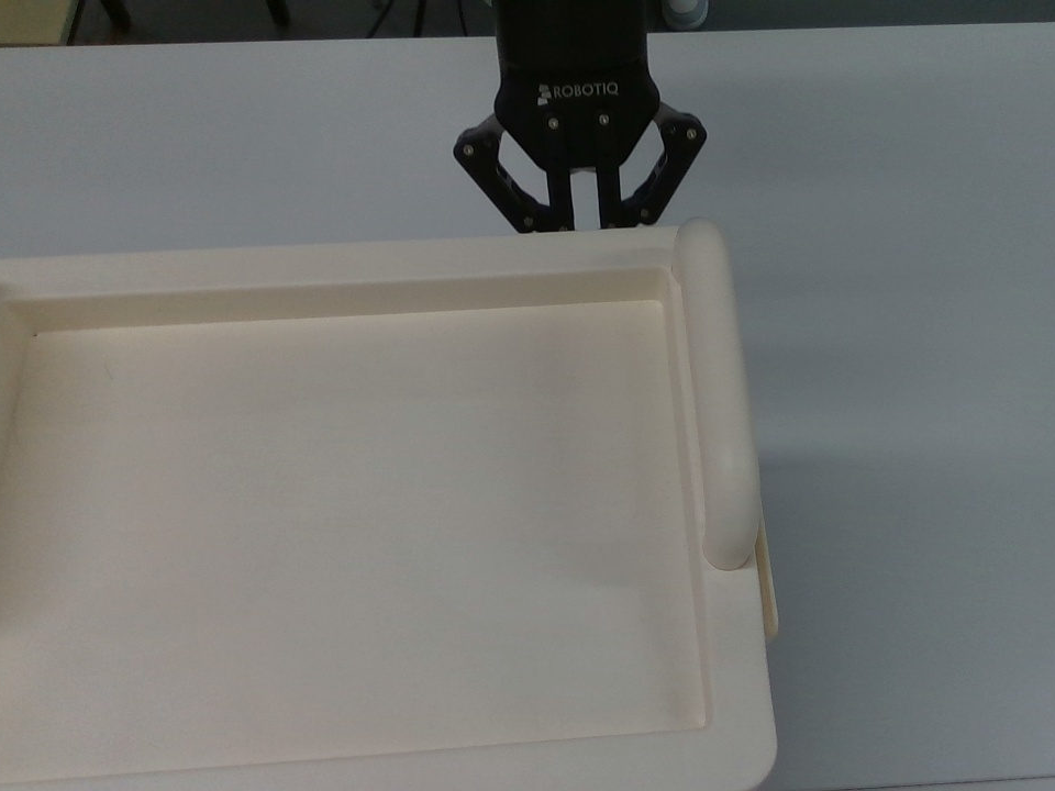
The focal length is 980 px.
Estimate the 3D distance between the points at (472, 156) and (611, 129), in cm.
7.3
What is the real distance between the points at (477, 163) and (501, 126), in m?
0.022
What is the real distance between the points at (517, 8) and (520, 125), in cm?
5.9
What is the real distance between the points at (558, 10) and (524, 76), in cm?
4.5
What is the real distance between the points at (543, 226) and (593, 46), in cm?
10.3
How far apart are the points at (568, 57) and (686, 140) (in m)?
0.077
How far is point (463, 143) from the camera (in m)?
0.495
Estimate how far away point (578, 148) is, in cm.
50.0
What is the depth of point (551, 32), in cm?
45.1
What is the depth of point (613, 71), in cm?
48.3
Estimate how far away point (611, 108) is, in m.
0.491
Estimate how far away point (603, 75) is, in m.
0.484
